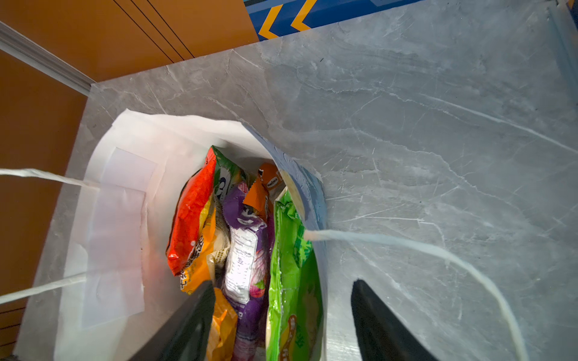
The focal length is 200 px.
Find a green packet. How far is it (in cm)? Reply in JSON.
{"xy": [296, 303], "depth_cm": 14.9}
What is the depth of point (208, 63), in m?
0.536
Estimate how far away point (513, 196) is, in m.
0.291
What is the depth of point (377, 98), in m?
0.383
